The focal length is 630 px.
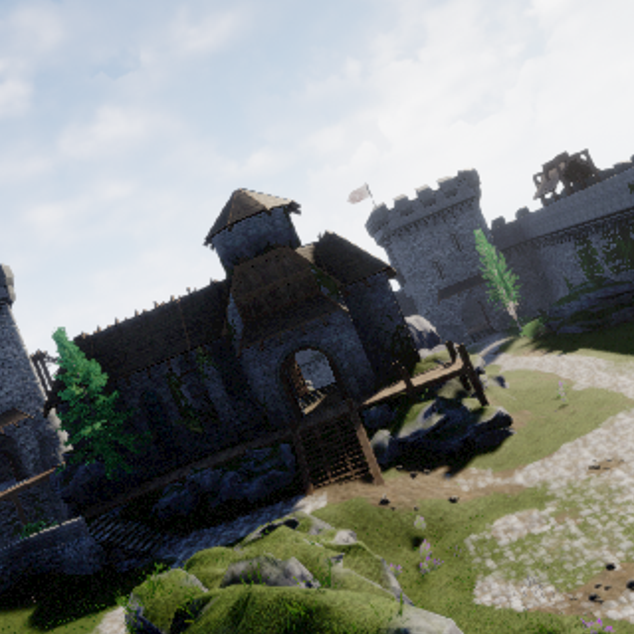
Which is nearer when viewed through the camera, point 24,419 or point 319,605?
point 319,605

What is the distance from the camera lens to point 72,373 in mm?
35044

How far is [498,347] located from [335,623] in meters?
47.4

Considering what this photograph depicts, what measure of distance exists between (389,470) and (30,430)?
113 ft

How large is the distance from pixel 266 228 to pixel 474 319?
45.7m

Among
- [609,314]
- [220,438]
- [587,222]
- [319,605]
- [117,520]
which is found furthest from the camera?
[587,222]

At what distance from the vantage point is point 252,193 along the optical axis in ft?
129

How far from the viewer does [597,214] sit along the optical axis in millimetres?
52590

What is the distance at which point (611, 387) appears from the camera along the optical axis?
109 ft

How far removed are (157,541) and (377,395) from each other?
1273 centimetres

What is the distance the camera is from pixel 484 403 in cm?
3130

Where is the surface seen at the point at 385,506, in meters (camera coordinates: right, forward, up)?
(2.58, 25.12, -7.38)

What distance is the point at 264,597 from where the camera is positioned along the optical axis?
45.8ft

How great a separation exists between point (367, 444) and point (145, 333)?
16180 mm

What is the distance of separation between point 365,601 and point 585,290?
44414 mm

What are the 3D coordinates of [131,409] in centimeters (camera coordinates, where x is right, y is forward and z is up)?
(-1057, 3536, -521)

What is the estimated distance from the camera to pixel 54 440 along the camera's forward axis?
167 feet

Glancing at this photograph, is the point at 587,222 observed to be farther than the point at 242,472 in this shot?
Yes

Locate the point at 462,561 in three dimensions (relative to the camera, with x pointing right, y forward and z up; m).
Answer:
(4.63, 21.00, -7.91)

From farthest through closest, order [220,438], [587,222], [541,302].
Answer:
[541,302] → [587,222] → [220,438]

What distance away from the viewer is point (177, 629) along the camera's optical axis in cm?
1558

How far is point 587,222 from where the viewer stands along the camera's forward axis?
55054 mm

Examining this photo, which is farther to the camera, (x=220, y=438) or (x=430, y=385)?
(x=220, y=438)
